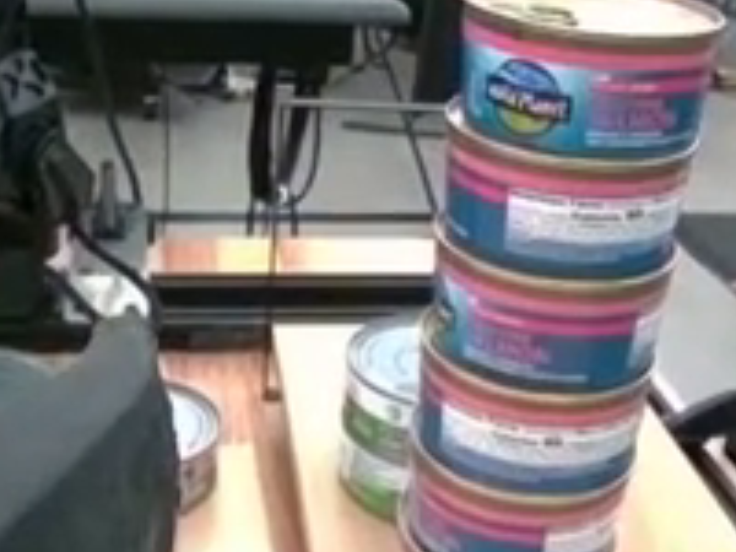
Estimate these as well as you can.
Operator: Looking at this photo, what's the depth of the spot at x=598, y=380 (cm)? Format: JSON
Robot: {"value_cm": 39.6}
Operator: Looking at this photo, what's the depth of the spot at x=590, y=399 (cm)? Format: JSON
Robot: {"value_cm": 39.8}
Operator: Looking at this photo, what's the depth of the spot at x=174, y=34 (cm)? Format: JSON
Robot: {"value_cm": 105.8}
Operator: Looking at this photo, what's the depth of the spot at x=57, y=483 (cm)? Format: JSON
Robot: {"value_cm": 7.8}
